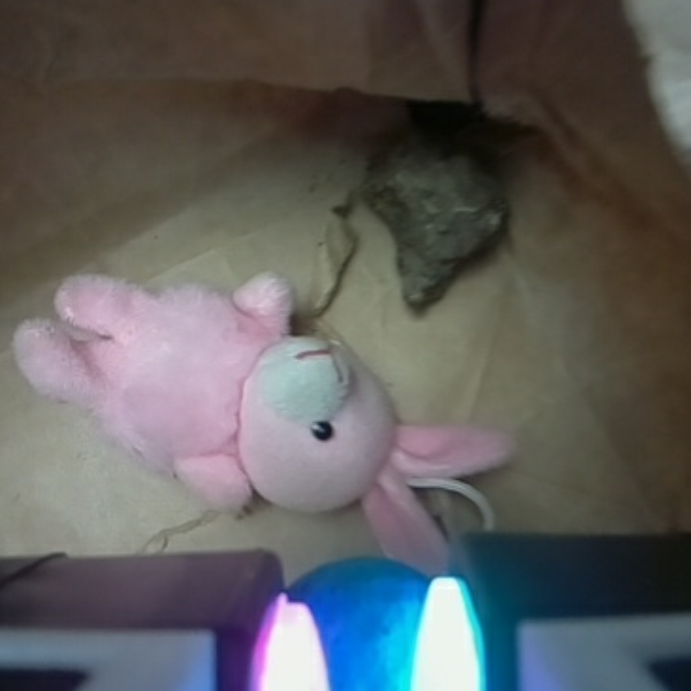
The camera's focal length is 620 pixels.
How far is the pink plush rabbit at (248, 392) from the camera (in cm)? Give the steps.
Actual size ≈ 9.1 cm
Endpoints: (74, 278), (425, 508)
Size in pixels = √((425 - 74)² + (508 - 278)²) = 420 px
Depth = focal length · actual size / size in pixels = 620 · 9.1 / 420 = 13.4 cm
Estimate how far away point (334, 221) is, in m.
0.160
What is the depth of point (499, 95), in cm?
11.0
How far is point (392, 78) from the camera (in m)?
0.106
